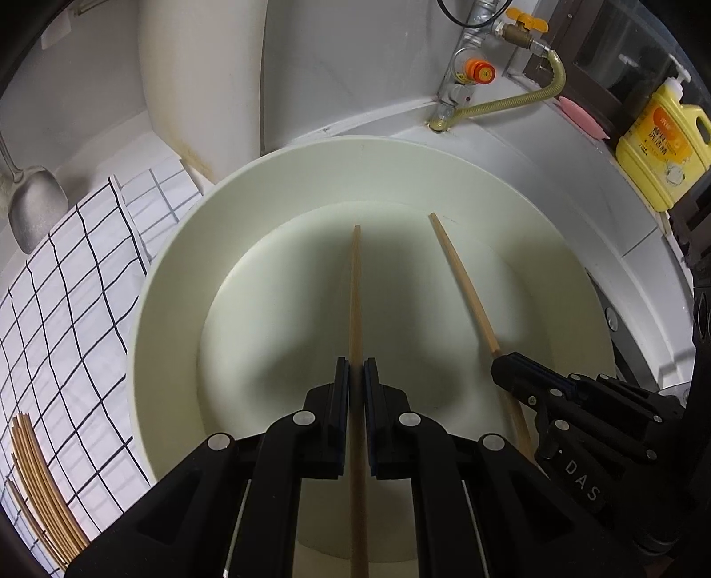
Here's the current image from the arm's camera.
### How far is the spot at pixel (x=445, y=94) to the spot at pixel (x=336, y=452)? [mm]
408 millimetres

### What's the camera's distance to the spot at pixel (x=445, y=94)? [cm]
28.2 centimetres

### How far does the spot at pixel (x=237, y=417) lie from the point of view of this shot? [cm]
13.0 centimetres

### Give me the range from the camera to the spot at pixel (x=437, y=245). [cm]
20.7 centimetres

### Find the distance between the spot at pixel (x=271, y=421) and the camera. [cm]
13.4 centimetres

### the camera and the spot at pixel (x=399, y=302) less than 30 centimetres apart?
yep

